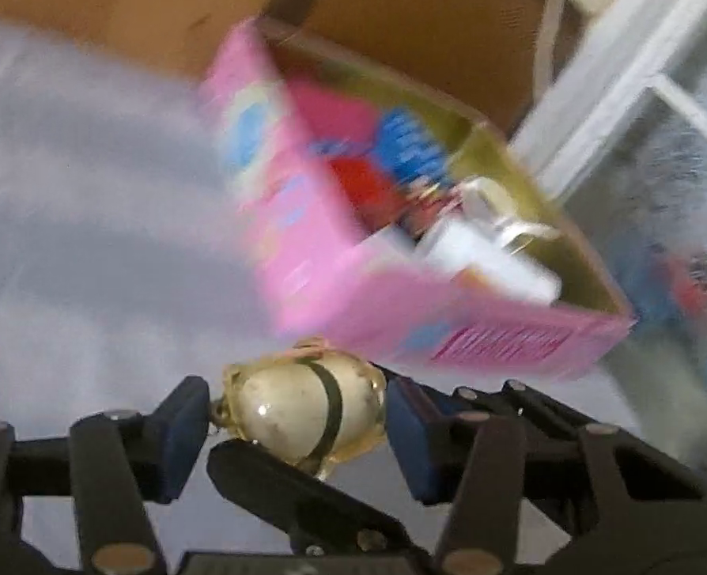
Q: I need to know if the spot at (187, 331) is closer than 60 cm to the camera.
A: yes
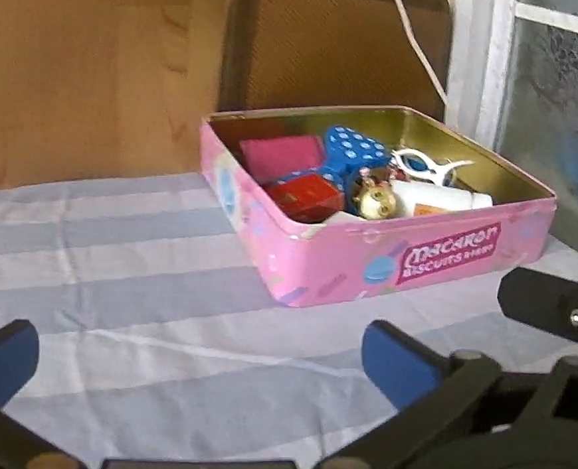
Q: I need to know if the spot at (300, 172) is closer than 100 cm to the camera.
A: yes
